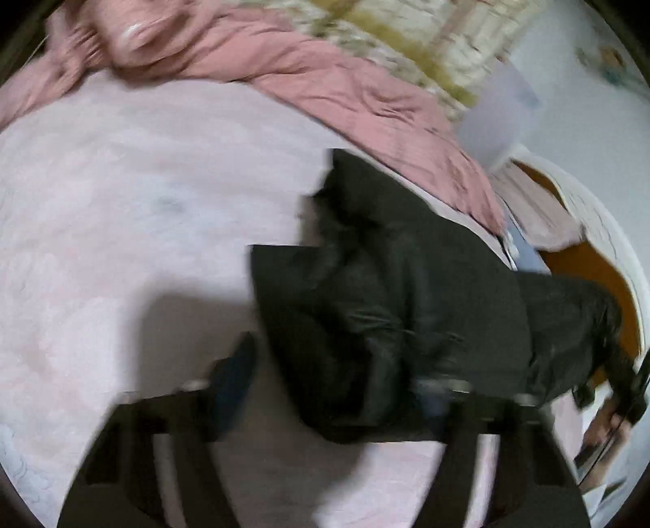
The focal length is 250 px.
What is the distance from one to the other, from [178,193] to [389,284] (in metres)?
0.162

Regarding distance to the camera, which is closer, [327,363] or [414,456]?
[327,363]

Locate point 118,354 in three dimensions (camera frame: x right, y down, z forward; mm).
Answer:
(-99, 40, 85)

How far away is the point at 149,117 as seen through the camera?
19.5 centimetres

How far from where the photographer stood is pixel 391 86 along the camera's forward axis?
0.540m

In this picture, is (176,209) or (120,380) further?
(176,209)

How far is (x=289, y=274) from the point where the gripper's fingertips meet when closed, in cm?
4.1

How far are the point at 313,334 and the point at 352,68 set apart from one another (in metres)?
0.677

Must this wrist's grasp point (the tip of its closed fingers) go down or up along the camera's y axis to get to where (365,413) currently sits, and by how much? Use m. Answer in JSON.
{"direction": "down", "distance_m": 0.023}

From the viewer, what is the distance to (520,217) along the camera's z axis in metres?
0.716

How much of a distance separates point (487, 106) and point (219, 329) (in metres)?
1.572

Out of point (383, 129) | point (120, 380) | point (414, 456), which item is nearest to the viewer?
point (120, 380)

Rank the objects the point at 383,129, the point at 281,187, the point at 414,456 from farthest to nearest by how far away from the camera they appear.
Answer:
1. the point at 383,129
2. the point at 281,187
3. the point at 414,456

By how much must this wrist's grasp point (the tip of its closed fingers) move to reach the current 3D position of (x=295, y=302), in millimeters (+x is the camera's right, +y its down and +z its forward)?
(-14, -18, 1)

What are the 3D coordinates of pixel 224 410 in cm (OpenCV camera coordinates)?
(-3.3, 4.6, 6.8)

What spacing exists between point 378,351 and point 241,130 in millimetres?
299

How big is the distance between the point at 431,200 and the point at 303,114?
317mm

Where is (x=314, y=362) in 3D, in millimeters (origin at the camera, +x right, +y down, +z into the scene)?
(-4, 43, 113)

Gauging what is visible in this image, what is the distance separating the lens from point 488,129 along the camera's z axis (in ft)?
3.389

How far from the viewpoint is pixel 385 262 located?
0.411 feet

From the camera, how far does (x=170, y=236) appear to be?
13.8 centimetres

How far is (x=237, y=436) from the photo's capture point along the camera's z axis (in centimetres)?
9.8

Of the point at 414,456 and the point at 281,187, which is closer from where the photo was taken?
the point at 414,456

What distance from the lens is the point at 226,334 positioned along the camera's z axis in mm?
126

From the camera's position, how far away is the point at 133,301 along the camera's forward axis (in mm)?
104

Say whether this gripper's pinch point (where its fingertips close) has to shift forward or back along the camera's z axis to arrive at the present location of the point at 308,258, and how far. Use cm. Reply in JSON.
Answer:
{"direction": "forward", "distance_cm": 2.0}

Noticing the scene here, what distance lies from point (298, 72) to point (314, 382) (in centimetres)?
56.9
